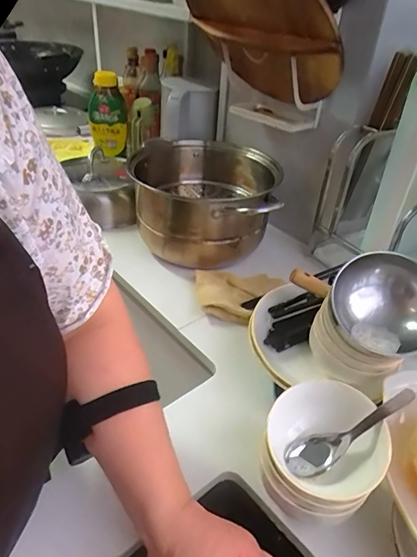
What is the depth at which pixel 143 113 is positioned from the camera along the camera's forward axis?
1031 mm

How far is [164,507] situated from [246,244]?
49.5 cm

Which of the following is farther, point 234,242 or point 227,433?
point 234,242

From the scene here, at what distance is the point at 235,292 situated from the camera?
70.1 cm

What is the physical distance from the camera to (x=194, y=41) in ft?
3.394

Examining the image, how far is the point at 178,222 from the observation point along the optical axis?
0.699 meters

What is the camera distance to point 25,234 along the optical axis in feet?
0.822

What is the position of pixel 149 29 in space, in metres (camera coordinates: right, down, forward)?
(-0.158, -0.668, 1.104)

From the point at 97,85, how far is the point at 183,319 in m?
0.717

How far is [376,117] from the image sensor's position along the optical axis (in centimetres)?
67.3

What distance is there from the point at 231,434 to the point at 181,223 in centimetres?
35.1

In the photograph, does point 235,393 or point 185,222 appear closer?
point 235,393

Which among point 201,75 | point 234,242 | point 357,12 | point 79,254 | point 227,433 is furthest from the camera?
point 201,75

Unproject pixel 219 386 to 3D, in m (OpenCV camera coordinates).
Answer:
(0.015, 0.150, 0.568)

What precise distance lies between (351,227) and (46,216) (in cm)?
73.1

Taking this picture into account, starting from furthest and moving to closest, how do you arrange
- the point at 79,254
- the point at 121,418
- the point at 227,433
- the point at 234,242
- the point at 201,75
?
the point at 201,75 > the point at 234,242 > the point at 227,433 > the point at 121,418 > the point at 79,254

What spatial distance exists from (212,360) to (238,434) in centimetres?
12.3

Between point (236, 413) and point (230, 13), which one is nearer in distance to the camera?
point (236, 413)

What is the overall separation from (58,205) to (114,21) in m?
1.088

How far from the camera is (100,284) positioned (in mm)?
364

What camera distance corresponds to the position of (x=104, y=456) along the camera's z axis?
0.369 meters

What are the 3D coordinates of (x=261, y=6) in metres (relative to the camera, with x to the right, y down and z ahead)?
(0.073, -0.375, 0.567)

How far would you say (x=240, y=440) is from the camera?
49.4 centimetres
